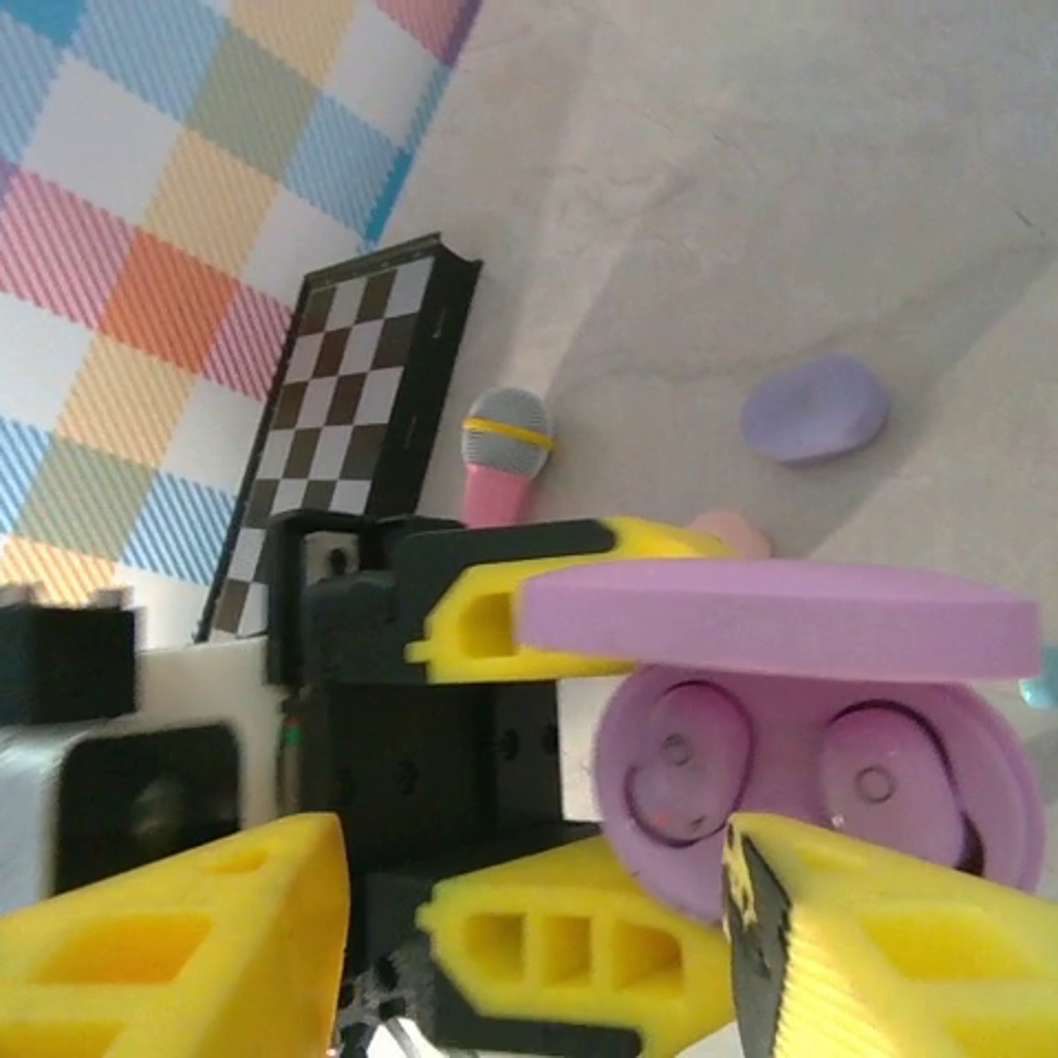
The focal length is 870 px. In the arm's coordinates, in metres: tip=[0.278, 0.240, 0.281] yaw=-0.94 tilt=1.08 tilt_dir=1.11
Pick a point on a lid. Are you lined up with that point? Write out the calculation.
Lid: pixel (772, 618)
Going straight down, the gripper lands at: (712, 874)
Gap right in the picture ≈ 0.031 m
Gap up in the picture ≈ 0.021 m
Picture right, in the arm's axes = (cos(yaw), sin(yaw)) = (cos(-0.94), sin(-0.94)) = (0.590, -0.808)
Picture up, in the arm's axes = (-sin(yaw), cos(yaw)) = (0.808, 0.590)
Move = gap right × picture right + gap up × picture up = 0.031 × (0.590, -0.808) + 0.021 × (0.808, 0.590) = (0.035, -0.013) m
Goal = tip + move = (0.278, 0.240) + (0.035, -0.013) = (0.313, 0.227) m
Length of the move = √(0.035² + (-0.013)²) = 0.037 m
Lined up (within 0.02 m)? 0.037 ≥ 0.02, so no
